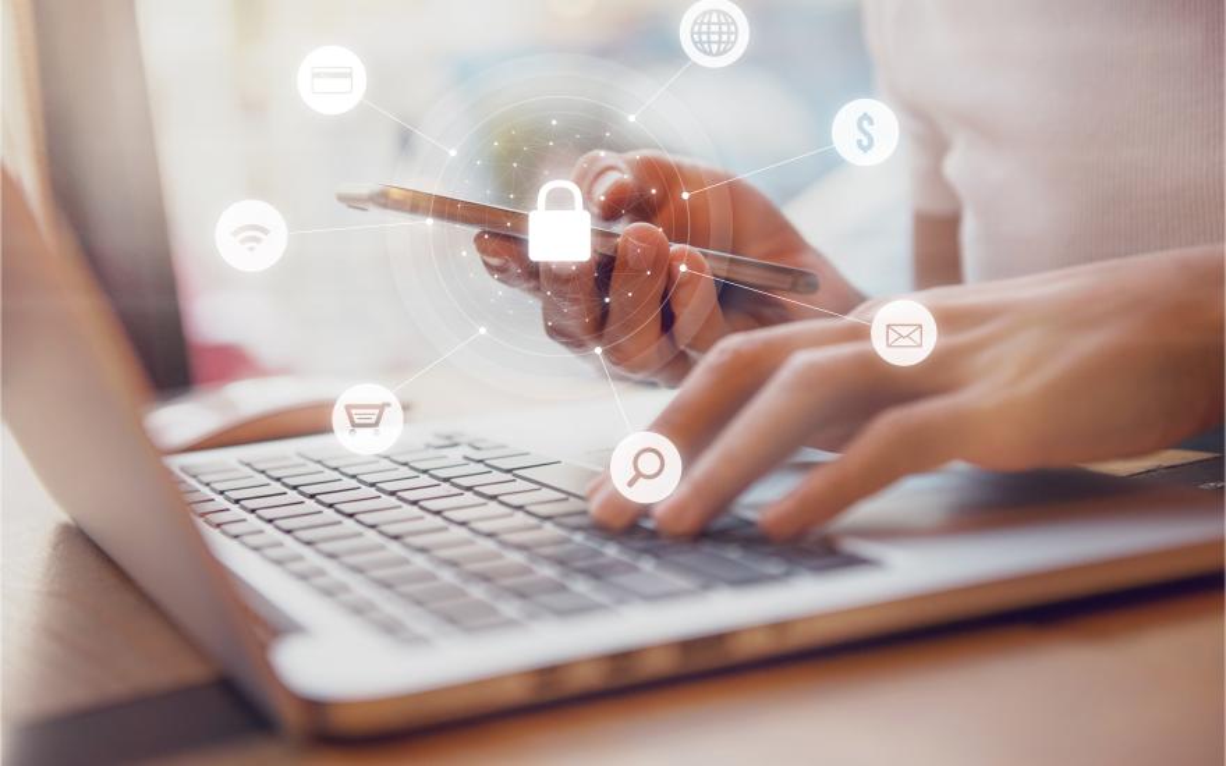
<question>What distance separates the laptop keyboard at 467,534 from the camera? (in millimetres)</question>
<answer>The laptop keyboard at 467,534 sits about 403 millimetres away.</answer>
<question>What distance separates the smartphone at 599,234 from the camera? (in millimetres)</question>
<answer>The smartphone at 599,234 sits about 520 millimetres away.</answer>
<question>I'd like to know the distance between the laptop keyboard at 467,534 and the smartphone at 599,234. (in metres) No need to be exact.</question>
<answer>approx 0.15 metres</answer>
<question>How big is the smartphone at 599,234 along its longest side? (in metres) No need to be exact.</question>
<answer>It's 0.16 metres long.</answer>
